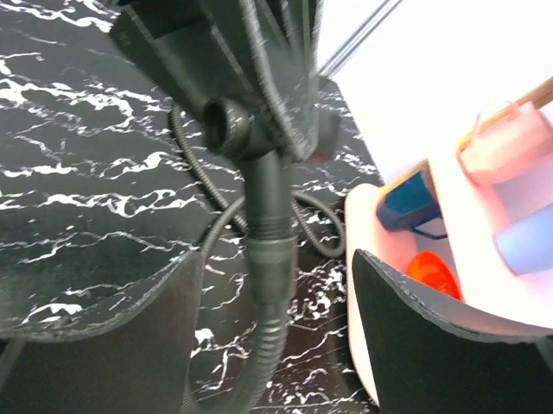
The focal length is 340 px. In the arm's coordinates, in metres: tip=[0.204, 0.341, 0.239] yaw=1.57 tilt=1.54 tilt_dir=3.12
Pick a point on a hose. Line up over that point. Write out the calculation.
Hose: at (270, 334)
Going straight down, the gripper lands at: (275, 254)
Gap right in the picture ≈ 0.002 m
Gap up in the picture ≈ -0.032 m
Picture right, in the arm's axes = (cos(yaw), sin(yaw)) = (cos(1.57), sin(1.57)) = (0.001, 1.000)
Picture up, in the arm's axes = (-sin(yaw), cos(yaw)) = (-1.000, 0.001)
Move = gap right × picture right + gap up × picture up = 0.002 × (0.001, 1.000) + (-0.032) × (-1.000, 0.001) = (0.032, 0.002) m
Goal = tip + move = (0.204, 0.341) + (0.032, 0.002) = (0.236, 0.343) m
Length of the move = √(0.032² + 0.002²) = 0.032 m
Already lined up (within 0.02 m)? 0.032 ≥ 0.02, so no
